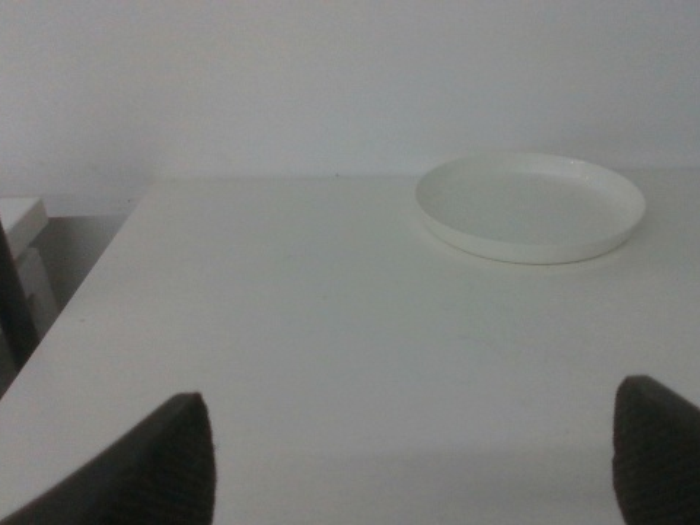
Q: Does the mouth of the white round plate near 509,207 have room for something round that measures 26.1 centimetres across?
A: no
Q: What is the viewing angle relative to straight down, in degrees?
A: 61
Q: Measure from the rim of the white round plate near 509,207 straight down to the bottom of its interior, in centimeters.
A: 1.7
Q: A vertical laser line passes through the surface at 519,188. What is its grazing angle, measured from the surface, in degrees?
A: 87
